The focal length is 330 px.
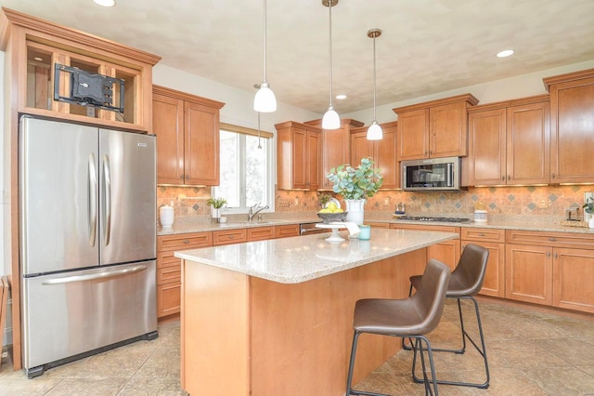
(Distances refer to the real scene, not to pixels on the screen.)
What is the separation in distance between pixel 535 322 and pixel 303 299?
9.27ft

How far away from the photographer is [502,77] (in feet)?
13.8

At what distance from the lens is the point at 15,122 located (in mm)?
2283

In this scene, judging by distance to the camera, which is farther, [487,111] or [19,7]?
[487,111]

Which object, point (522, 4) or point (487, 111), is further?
point (487, 111)

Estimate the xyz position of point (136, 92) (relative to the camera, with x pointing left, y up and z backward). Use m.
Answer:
(1.45, 0.95, -2.96)

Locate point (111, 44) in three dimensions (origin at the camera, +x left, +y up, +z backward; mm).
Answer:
(1513, 1255, -2674)

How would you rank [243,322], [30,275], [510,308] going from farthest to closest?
[510,308], [30,275], [243,322]

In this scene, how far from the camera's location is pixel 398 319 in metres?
1.67

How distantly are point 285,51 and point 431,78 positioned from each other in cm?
202

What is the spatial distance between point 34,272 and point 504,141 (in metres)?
4.84

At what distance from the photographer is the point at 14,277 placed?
2277 mm

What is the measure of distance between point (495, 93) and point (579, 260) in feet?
7.41

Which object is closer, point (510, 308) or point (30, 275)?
point (30, 275)

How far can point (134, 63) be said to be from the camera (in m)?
2.87

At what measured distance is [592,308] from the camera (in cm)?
323

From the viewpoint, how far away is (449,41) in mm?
3199

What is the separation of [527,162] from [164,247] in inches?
163

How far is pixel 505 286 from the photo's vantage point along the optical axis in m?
3.73

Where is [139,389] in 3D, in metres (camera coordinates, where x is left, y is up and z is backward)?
(1.01, -1.23, -2.10)

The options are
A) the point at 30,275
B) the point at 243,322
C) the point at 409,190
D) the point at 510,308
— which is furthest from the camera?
the point at 409,190

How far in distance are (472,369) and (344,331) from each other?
42.4 inches

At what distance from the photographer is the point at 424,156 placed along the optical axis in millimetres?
4551
